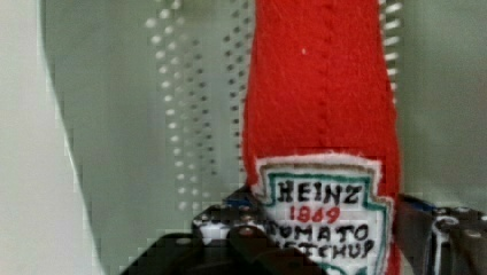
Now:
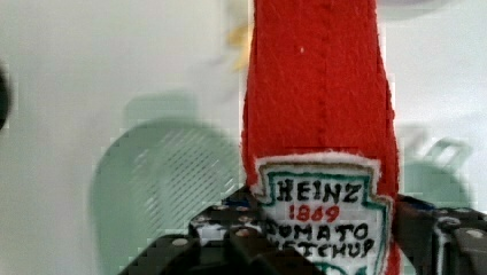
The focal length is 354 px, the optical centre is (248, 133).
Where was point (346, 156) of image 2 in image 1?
moved
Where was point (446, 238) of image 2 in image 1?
on the gripper
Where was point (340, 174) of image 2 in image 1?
moved
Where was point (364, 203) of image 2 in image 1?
moved
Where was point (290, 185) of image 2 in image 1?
moved
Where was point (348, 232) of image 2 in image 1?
moved
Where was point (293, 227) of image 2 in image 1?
moved
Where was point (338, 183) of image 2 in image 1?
moved
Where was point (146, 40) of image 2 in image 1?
out of view
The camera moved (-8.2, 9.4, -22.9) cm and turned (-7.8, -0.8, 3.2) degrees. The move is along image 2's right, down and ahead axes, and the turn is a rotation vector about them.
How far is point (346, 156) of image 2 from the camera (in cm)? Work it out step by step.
In image 1: it moved, so can't triangulate
Estimated depth ≈ 13.7 cm
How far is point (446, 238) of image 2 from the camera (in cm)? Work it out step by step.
In image 1: it moves with the camera, so can't triangulate
Estimated depth ≈ 11.3 cm
